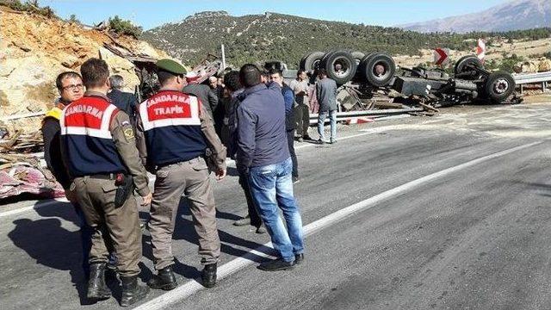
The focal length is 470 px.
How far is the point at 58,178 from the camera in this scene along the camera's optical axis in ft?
13.5

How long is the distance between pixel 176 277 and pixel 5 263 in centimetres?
201

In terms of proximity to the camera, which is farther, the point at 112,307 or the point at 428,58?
the point at 428,58

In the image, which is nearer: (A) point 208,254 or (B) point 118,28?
(A) point 208,254

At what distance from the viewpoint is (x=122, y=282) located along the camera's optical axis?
12.8 feet

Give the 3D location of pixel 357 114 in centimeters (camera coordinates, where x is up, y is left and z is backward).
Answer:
(125, -250, -1433)

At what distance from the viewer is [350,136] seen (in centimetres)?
1202

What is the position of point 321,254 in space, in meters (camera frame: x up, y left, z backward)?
(-1.01, -0.47, -4.79)

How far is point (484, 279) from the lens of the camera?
4105 millimetres

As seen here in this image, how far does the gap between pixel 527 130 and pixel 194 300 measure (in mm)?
10586

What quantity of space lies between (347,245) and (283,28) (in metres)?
64.7

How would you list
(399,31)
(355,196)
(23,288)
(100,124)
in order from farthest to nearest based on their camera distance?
(399,31), (355,196), (23,288), (100,124)

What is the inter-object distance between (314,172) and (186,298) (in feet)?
15.5

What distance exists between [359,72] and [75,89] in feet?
41.8

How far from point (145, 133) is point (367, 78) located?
12575 mm

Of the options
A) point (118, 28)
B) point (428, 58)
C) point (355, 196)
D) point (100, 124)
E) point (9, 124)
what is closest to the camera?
point (100, 124)

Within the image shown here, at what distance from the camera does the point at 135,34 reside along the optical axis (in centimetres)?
1766

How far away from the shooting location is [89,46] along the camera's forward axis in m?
15.1

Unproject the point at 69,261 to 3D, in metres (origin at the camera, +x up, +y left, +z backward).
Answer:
(-1.12, 2.17, -4.96)

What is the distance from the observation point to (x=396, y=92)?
1612 cm

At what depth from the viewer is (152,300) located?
398 cm

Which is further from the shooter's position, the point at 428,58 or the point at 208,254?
the point at 428,58

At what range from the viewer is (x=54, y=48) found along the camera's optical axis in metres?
14.5
